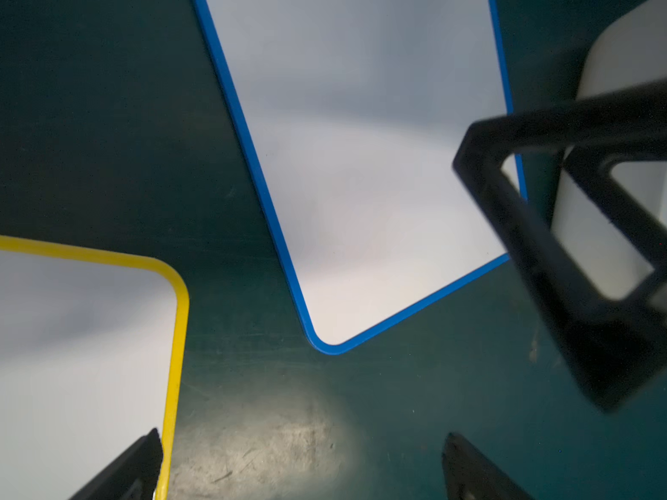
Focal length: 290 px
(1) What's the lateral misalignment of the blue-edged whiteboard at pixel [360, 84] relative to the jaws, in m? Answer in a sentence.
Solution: With respect to the gripper tips, the lateral displacement of the blue-edged whiteboard at pixel [360, 84] is 0.036 meters right.
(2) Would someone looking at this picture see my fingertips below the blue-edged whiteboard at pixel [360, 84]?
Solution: Yes.
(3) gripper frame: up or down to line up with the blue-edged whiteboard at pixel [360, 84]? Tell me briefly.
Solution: You'd move up.
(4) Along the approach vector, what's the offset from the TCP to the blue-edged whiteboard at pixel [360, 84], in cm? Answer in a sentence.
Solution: Projected onto the approach axis, the distance from the fingertips to the blue-edged whiteboard at pixel [360, 84] comes to 13.8 centimeters.
